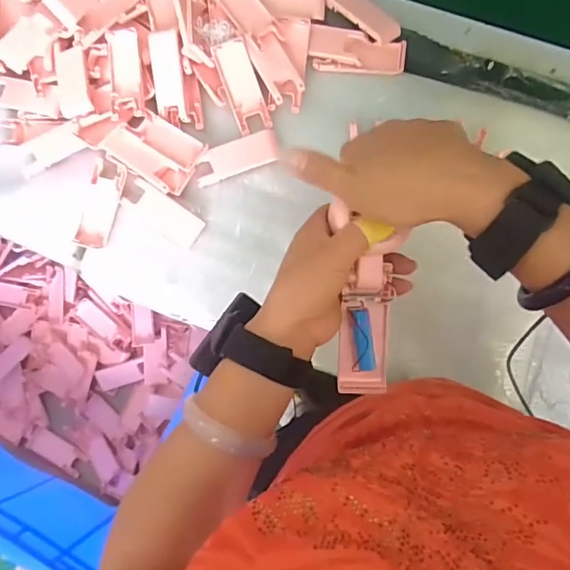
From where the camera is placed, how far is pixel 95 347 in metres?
0.827

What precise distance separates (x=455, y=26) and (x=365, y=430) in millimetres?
493

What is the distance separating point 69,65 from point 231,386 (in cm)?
46.1

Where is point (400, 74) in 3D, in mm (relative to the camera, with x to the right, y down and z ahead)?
(133, -242, 553)

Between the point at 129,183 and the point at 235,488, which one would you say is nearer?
the point at 235,488

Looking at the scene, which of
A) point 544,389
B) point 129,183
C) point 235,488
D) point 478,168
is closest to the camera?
point 478,168

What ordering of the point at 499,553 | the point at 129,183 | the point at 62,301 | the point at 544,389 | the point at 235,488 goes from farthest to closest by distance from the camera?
the point at 62,301, the point at 129,183, the point at 544,389, the point at 235,488, the point at 499,553

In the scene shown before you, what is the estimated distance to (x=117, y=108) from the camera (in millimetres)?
565

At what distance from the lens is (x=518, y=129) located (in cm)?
53.4

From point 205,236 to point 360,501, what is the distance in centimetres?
37.7

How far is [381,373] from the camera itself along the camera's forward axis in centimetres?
40.0

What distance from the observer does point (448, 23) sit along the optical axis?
1.882 ft

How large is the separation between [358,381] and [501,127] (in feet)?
1.109

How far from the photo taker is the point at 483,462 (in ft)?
0.852

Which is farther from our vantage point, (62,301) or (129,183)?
(62,301)

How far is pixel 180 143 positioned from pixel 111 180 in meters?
0.095

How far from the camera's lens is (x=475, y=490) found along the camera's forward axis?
249mm

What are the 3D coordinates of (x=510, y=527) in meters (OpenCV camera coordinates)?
(0.103, 0.110, 0.227)

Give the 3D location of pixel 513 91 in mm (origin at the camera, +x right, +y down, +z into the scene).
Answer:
(263, -223, 553)

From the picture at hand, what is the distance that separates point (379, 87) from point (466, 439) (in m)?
0.421

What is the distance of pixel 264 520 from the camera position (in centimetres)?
25.7

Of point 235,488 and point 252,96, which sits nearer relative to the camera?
point 235,488

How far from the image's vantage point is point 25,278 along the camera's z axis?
84.7 centimetres
